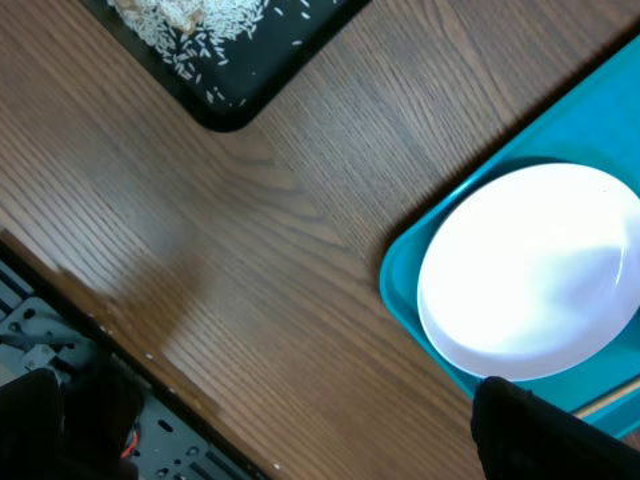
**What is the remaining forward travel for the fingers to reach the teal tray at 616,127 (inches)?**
~10.2 inches.

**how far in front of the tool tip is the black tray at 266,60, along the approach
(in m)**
~0.253 metres.

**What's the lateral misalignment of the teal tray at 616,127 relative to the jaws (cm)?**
Right: 26.1 centimetres.

